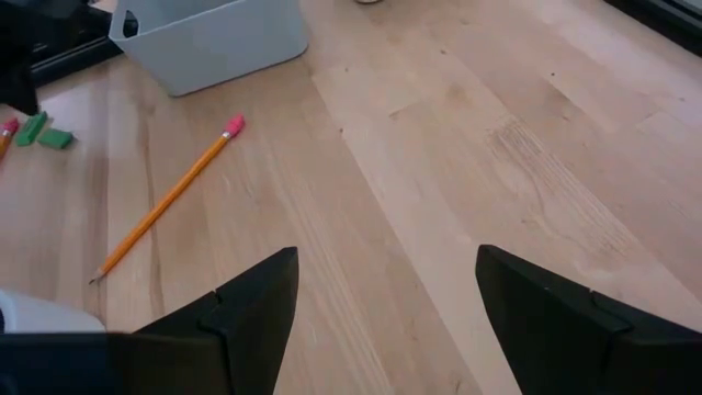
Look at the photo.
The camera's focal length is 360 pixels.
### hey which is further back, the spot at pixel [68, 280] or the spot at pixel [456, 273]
The spot at pixel [68, 280]

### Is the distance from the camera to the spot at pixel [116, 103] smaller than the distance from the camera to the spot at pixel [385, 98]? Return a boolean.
False

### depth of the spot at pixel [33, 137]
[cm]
Around 42.0 centimeters

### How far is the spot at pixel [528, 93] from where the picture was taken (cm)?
Around 31.4 centimeters

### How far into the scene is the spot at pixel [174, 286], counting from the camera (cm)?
Around 28.1 centimeters

